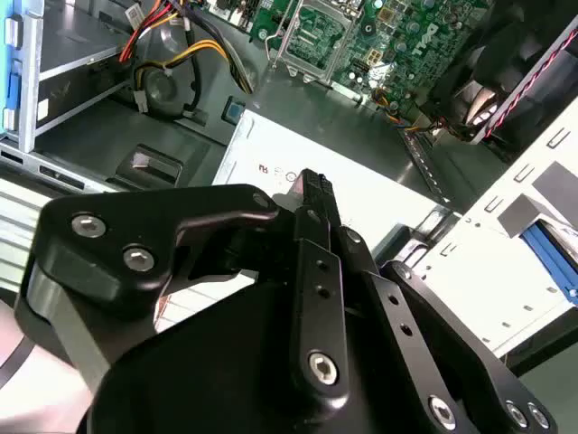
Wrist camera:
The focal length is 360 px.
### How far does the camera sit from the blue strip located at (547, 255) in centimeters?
32.9 centimeters

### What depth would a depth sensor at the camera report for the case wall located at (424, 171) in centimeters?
25.8 centimeters

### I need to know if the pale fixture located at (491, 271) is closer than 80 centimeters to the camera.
Yes

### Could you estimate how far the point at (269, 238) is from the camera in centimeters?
11.2 centimeters

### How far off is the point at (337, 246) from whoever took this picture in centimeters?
11.9 centimeters

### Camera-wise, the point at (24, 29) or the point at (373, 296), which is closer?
The point at (373, 296)

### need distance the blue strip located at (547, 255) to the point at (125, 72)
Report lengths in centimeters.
41.6 centimeters

